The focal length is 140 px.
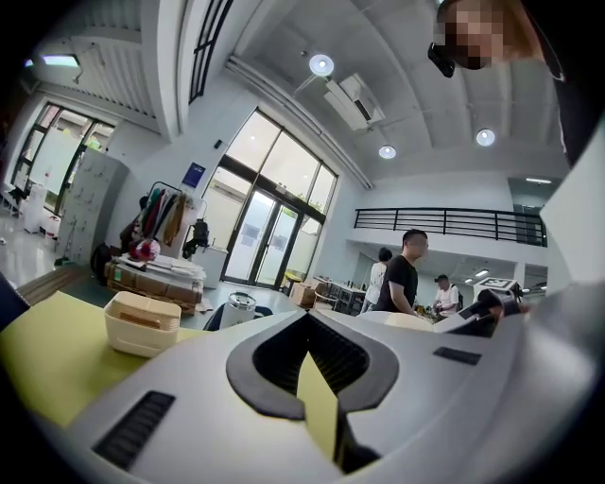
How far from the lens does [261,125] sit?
3.20 metres

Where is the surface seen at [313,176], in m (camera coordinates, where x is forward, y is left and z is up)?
(4.446, -0.280, 2.101)

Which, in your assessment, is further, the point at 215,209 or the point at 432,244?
the point at 432,244

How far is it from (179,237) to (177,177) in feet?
3.72

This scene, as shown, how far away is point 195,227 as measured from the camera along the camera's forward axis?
2061 millimetres

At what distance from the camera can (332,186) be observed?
500.1cm

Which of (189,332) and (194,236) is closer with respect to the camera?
(189,332)

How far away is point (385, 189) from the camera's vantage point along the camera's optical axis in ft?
15.93

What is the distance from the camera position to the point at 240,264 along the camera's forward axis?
328.1 cm

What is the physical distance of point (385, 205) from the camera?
4.67 m

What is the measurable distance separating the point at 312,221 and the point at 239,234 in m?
2.28

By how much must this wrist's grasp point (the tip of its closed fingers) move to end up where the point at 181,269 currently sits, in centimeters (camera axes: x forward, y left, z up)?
(134.2, 153.9, -31.4)

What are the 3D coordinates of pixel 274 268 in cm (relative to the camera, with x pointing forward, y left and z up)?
(388.4, 83.6, -78.9)

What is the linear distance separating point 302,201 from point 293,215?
0.48 m

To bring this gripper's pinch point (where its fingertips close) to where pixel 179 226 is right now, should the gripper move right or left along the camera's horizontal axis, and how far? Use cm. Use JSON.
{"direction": "left", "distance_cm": 193.1}

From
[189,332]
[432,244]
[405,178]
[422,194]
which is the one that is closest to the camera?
[189,332]

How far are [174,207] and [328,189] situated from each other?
14.687 feet

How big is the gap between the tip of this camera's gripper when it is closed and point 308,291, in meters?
3.49

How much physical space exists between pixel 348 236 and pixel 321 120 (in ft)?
13.51

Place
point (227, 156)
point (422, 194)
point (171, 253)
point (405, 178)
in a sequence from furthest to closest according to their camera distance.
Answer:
point (405, 178)
point (422, 194)
point (227, 156)
point (171, 253)

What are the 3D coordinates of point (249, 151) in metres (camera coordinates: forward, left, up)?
(3.119, 1.390, 2.222)

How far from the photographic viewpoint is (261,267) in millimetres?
3630

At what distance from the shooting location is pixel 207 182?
242.5 cm

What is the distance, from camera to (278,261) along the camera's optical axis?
12.946 feet

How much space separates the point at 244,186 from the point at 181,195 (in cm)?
153.2

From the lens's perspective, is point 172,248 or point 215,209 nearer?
point 172,248

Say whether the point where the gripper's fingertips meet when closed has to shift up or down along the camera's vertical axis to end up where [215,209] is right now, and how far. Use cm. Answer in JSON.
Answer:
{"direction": "up", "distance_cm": 73.9}
